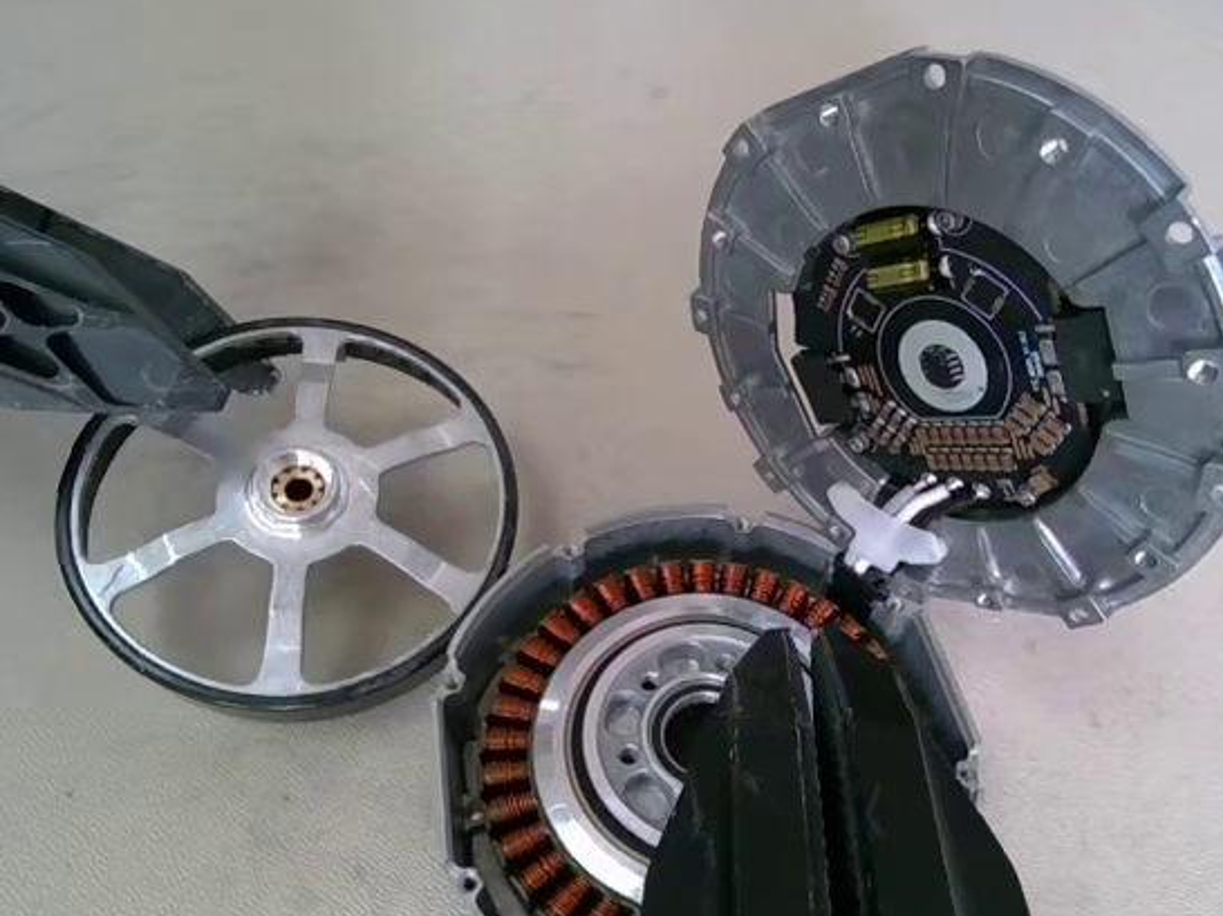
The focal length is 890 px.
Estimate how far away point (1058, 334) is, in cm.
12.0
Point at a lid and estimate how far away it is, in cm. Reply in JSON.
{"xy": [1013, 370], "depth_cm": 12.9}
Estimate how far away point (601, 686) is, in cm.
15.3
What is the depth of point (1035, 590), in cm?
14.5
